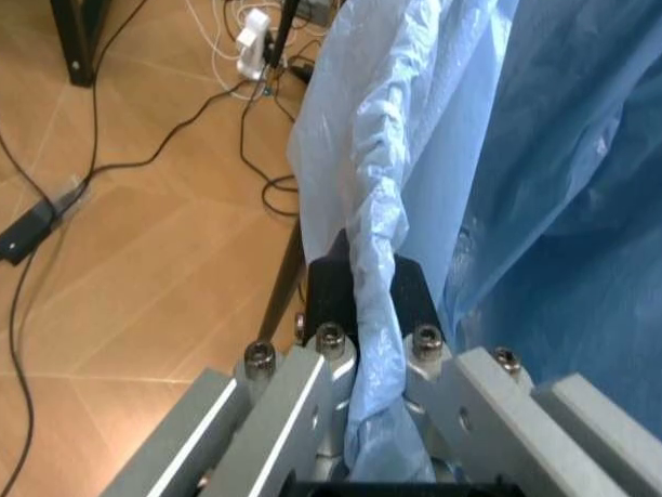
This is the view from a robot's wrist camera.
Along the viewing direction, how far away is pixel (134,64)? 112.7 cm, roughly.
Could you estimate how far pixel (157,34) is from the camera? That's 121.7 cm.
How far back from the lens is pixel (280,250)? I'd say 101.0 cm.
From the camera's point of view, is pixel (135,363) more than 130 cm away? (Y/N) N
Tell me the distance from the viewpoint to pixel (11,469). 64.4 cm.
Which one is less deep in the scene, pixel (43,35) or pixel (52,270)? It's pixel (52,270).
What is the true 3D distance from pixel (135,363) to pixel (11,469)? About 23.5 cm.
